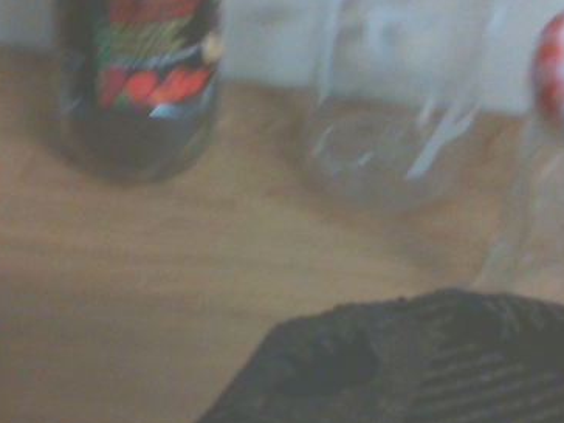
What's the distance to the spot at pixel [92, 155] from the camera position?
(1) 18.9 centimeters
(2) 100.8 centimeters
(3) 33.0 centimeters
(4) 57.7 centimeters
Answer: 3
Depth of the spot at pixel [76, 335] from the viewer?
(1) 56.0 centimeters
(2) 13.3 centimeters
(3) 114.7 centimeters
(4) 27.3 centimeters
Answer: 4
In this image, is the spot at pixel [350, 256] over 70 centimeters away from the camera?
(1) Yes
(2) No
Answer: 2
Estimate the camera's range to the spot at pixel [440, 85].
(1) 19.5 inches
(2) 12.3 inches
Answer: 2
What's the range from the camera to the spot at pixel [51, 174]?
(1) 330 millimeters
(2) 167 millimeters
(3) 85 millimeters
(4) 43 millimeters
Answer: 1
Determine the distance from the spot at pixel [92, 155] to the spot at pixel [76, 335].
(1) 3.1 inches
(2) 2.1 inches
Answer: 1
